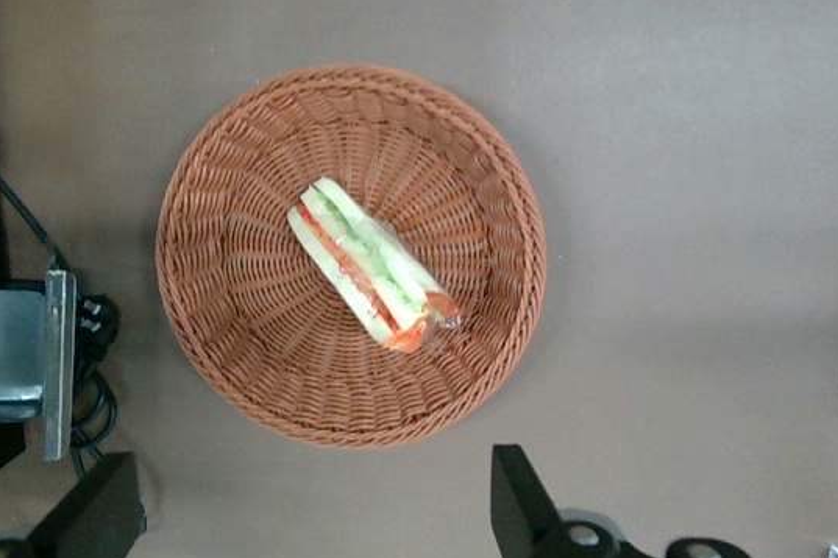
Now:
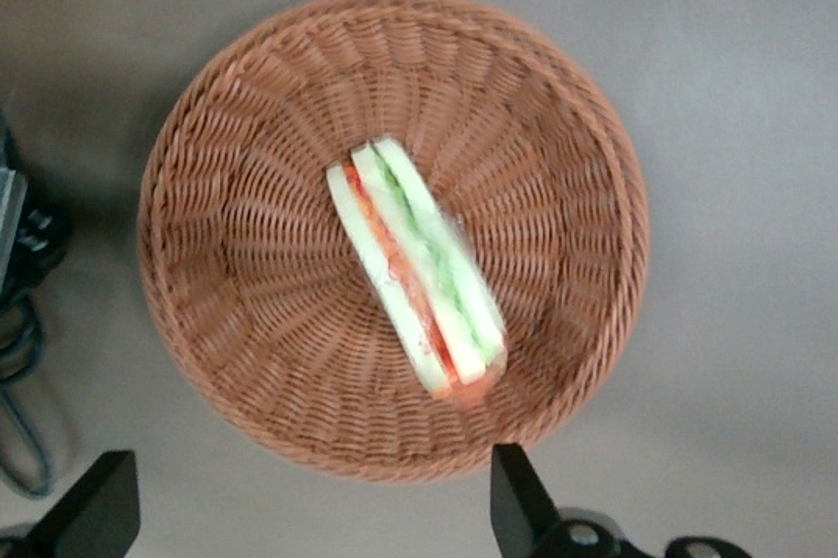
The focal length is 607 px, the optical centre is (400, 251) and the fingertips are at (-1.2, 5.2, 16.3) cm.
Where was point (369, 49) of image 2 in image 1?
[291, 116]
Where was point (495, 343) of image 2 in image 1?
[420, 297]
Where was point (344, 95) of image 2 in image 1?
[286, 155]
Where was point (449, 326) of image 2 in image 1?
[387, 295]
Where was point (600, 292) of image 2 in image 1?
[515, 249]
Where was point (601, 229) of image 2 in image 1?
[501, 201]
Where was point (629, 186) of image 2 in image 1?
[505, 163]
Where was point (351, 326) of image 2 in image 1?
[342, 328]
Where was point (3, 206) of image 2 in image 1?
[63, 298]
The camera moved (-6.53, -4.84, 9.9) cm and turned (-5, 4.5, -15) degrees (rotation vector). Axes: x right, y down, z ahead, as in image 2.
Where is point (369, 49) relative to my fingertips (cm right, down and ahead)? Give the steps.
Match in image 1: (291, 116)
Lens distortion: small
Corrected for the turn = (291, 116) rotated by (5, -4.5, 15) degrees = (286, 26)
Parallax in x = 286 − 369 = -83 px
Pixels from centre = 286 − 400 = -114 px
Depth = (focal length × move right − pixels from centre × move ahead) / parallax = (607 × (-6.53) − (-114) × 9.9) / (-83) = (-3963.71 − (-1128.6)) / (-83) = -2835.11 / (-83) = 34.2 cm
Right of the camera = (x − centre x) × depth / focal length = (369 − 400) × 34.2 / 607 = -1.7 cm
Down from the camera = (y − centre y) × depth / focal length = (49 − 251) × 34.2 / 607 = -11.4 cm
From the fingertips = (right, down, depth) − fingertips = (-1.7, -11.4, 34.2) − (-1.2, 5.2, 16.3) = (-0.5, -16.6, 17.9) cm
Is that point where the fingertips would close? no
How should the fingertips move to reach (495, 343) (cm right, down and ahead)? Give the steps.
Match in image 1: (420, 297)
Lens distortion: small
Corrected for the turn = (420, 297) rotated by (5, -4.5, 15) degrees = (367, 242)
Parallax in x = 367 − 495 = -128 px
Pixels from centre = 367 − 400 = -33 px
Depth = (focal length × move right − pixels from centre × move ahead) / parallax = (607 × (-6.53) − (-33) × 9.9) / (-128) = (-3963.71 − (-326.7)) / (-128) = -3637.01 / (-128) = 28.4 cm
Right of the camera = (x − centre x) × depth / focal length = (495 − 400) × 28.4 / 607 = 4.4 cm
Down from the camera = (y − centre y) × depth / focal length = (343 − 251) × 28.4 / 607 = 4.3 cm
From the fingertips = (right, down, depth) − fingertips = (4.4, 4.3, 28.4) − (-1.2, 5.2, 16.3) = (5.6, -0.9, 12.1) cm
Is that point where the fingertips would close? no
